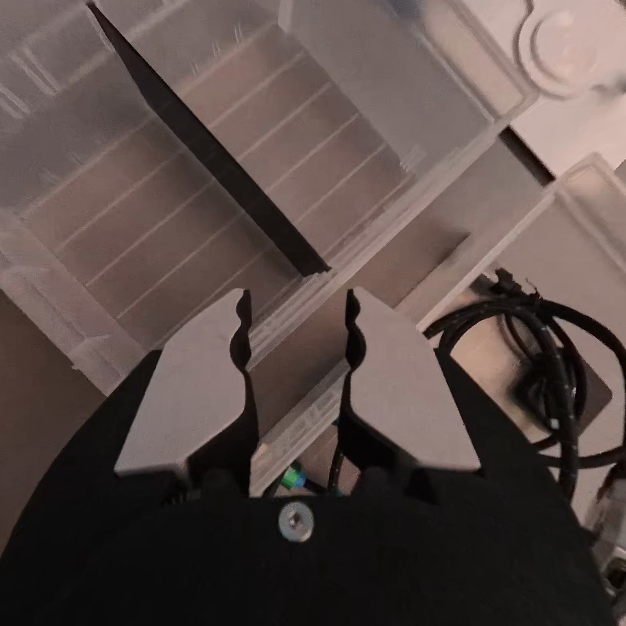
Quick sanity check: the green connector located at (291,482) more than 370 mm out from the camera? No
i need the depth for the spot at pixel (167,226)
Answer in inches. 9.2 in
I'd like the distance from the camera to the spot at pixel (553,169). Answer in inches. 11.1 in
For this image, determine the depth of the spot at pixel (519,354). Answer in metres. 0.276 m
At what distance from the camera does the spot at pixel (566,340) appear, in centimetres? 26.0 cm
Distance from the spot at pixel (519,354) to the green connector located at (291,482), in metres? 0.222 m
